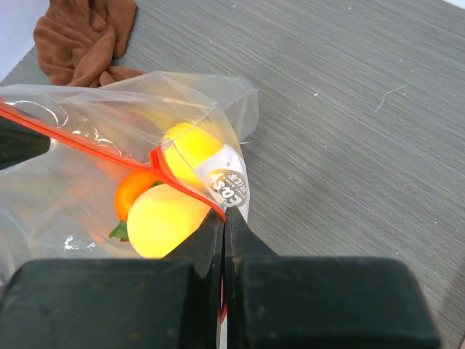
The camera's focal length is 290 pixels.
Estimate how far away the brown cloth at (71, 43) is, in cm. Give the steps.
Actual span ≈ 15.1 cm
Edge pixels: (35, 43), (127, 43)
Apparent span = 127 − 35 = 92 px
Depth = focal length × actual span / apparent span = 290 × 15.1 / 92 = 47.6 cm
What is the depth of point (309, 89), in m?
0.397
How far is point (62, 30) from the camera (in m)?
0.466
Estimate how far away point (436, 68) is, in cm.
37.0
